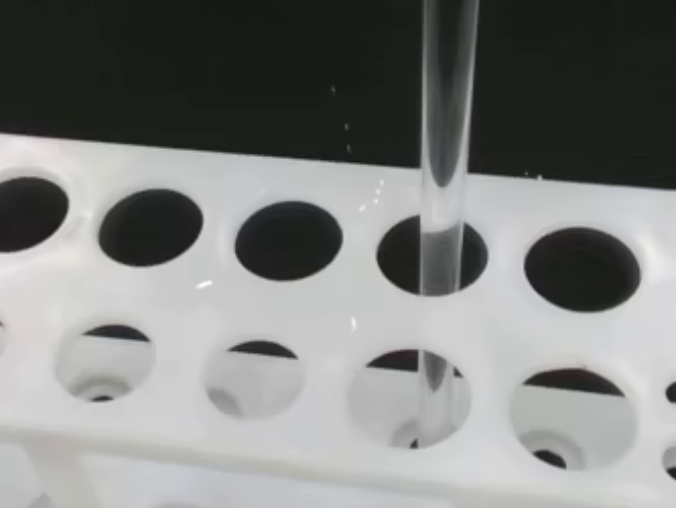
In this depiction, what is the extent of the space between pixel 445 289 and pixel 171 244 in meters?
0.13

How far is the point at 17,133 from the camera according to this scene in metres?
0.39

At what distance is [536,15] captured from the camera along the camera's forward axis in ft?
1.34

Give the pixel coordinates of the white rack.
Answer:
[244, 356]

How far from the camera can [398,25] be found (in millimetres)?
409

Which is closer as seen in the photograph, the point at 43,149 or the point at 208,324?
the point at 208,324

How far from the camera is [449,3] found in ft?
1.33

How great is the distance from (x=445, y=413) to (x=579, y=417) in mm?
81

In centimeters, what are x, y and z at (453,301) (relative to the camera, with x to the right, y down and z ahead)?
(2.2, 0.9, 23.5)

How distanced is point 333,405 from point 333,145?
167 mm

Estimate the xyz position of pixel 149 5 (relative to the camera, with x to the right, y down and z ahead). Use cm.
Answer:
(-6.4, -8.5, 42.0)

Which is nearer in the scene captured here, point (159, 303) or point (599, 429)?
point (159, 303)

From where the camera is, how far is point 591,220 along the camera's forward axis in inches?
9.67

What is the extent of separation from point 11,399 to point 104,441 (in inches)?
0.79

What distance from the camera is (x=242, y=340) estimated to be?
234 millimetres

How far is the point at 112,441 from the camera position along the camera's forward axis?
22.2cm

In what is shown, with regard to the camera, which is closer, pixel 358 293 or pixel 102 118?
pixel 358 293

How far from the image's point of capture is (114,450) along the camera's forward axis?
22.4cm
